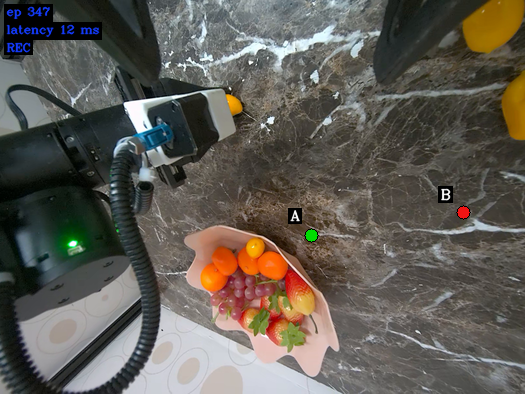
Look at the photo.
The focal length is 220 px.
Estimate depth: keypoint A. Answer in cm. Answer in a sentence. Looking through the camera, keypoint A is about 28.8 centimeters away.
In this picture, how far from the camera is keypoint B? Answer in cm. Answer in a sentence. The camera sees keypoint B at a depth of 18.9 centimeters.
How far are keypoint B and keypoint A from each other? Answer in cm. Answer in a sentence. Keypoint B and keypoint A are 15.3 centimeters apart.
